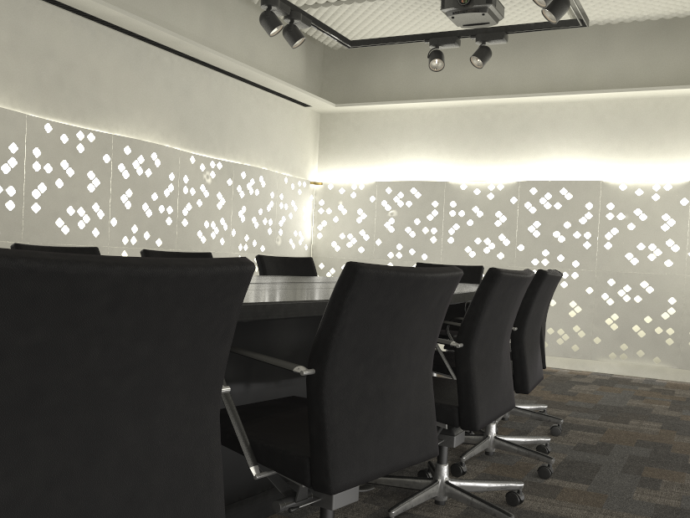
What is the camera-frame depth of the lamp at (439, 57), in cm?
433.0
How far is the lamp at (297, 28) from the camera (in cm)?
402.3
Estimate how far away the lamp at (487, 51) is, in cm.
421.3
